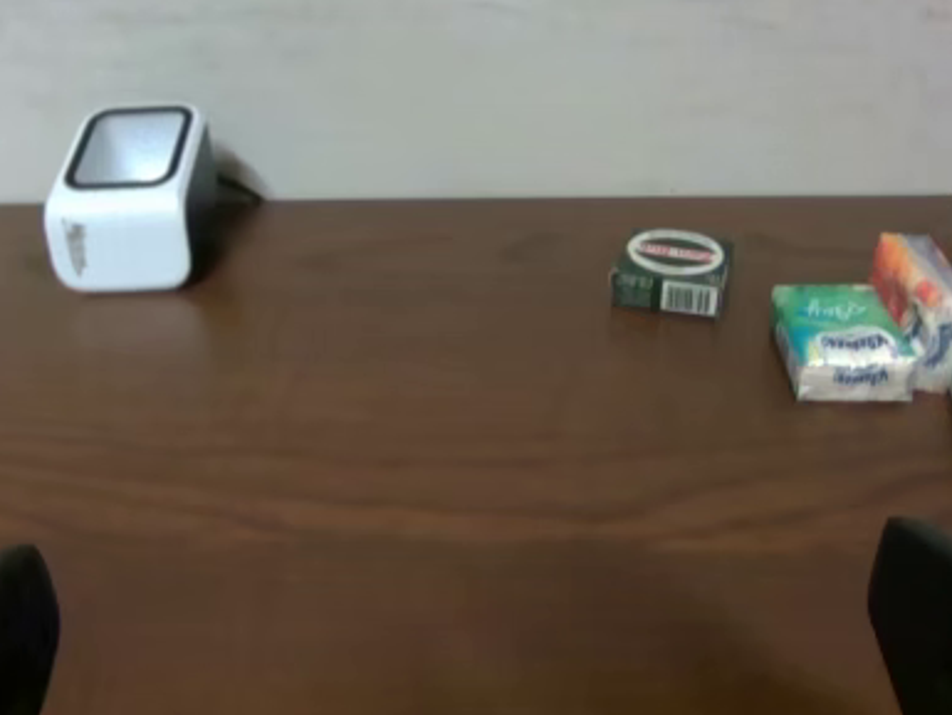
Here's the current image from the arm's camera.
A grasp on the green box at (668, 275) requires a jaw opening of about 6.0cm.
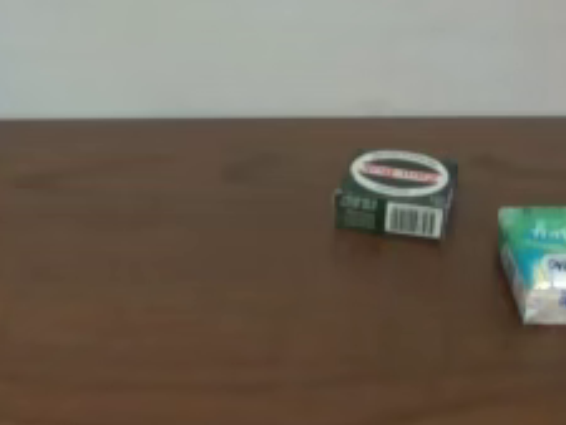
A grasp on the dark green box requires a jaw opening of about 6.0cm.
